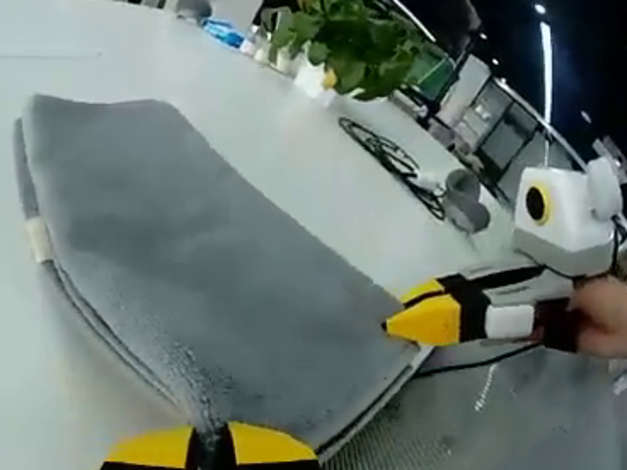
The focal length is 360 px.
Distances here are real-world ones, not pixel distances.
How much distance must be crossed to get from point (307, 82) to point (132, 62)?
466 millimetres

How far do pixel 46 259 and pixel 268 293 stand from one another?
14.3 centimetres

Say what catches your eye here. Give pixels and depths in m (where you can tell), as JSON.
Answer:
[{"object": "potted plant", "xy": [348, 36], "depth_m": 0.719}, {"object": "black wire stand", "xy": [391, 155]}, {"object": "grey towel", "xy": [186, 257], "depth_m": 0.217}]

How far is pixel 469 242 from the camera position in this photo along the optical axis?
0.744 metres

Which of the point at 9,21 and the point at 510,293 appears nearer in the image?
the point at 510,293

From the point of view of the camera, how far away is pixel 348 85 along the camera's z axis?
747 mm

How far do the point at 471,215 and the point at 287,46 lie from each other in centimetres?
55.5

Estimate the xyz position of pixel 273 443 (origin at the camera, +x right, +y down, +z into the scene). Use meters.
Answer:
(-0.008, 0.057, 0.087)

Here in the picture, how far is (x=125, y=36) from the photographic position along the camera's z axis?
0.565m

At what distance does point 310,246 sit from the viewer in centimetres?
28.6

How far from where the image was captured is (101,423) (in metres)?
0.137

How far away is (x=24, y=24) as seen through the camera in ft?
1.365

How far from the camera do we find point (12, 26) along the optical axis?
39.4 centimetres

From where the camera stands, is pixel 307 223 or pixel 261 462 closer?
pixel 261 462

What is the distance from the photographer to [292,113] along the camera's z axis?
657 millimetres

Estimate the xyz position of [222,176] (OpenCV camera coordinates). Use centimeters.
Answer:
(-8.0, -5.3, 31.3)

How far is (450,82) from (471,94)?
421.5cm

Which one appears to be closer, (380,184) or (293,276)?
(293,276)
